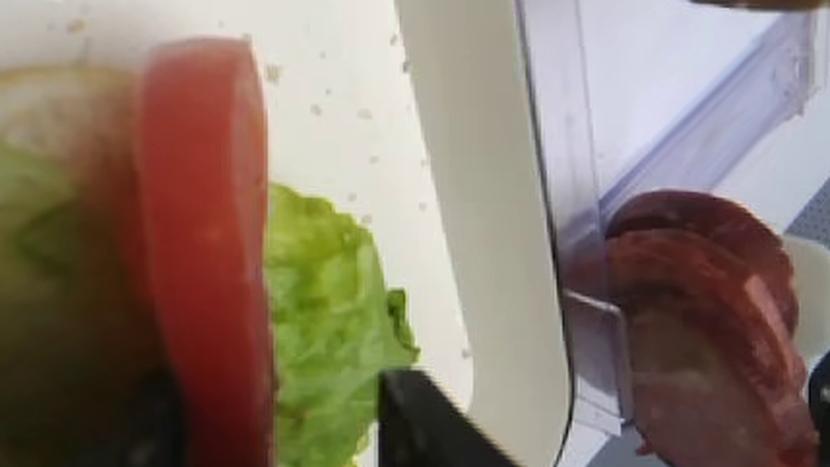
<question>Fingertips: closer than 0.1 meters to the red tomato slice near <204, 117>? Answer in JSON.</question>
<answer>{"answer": true}</answer>
